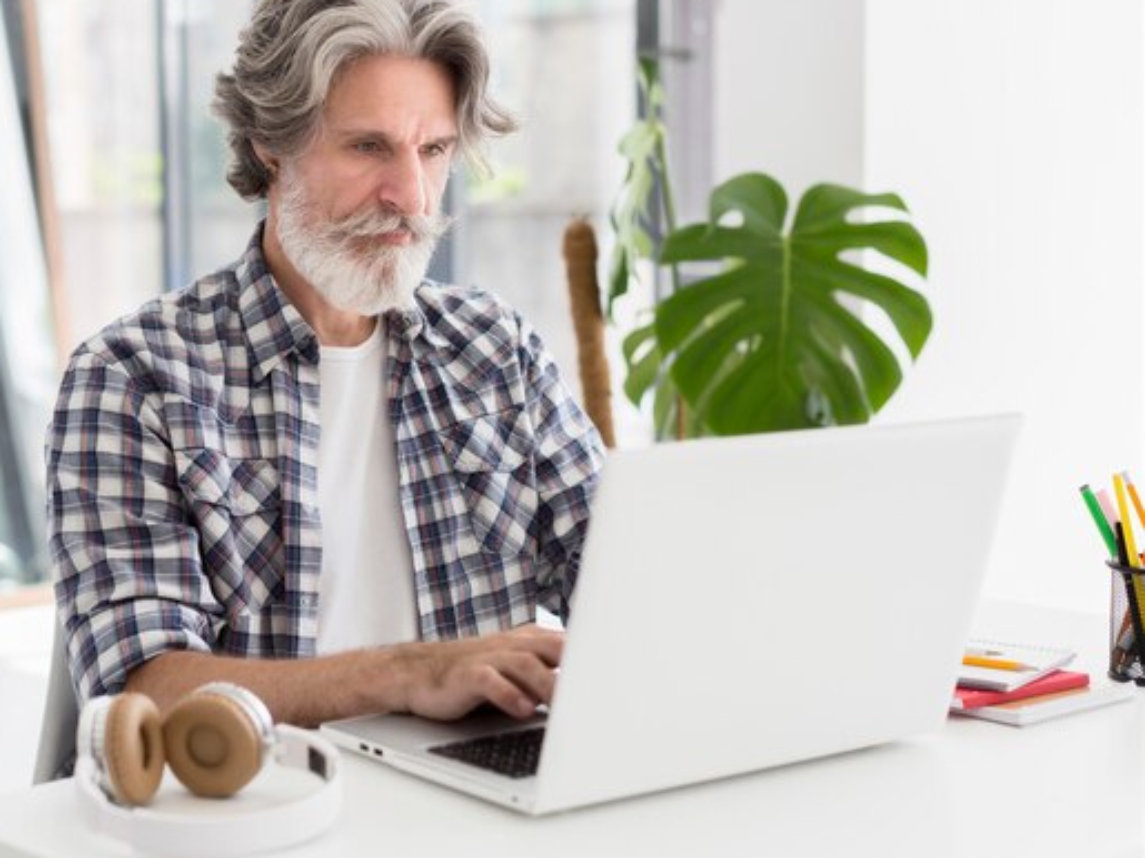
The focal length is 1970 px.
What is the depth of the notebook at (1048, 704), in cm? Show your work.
Edges: (971, 719), (1134, 685)
Physical size ≈ 14.1 cm
Apparent size = √((1134 − 971)² + (719 − 685)²) = 167 px
Distance = focal length × physical size / apparent size = 1970 × 14.1 / 167 = 166.3 cm
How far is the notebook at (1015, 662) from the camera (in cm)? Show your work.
Edges: (962, 657), (1069, 665)
Physical size ≈ 9.5 cm
Apparent size = √((1069 − 962)² + (665 − 657)²) = 107 px
Distance = focal length × physical size / apparent size = 1970 × 9.5 / 107 = 174.9 cm
